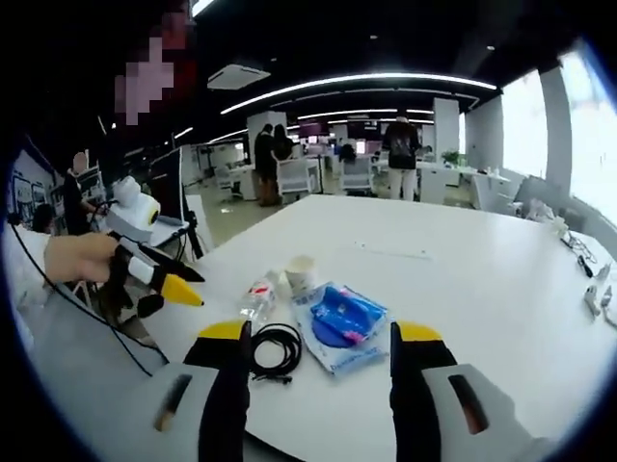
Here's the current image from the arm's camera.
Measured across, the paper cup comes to 0.06 m.
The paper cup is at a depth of 0.42 m.
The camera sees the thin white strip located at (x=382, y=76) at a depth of 3.03 m.
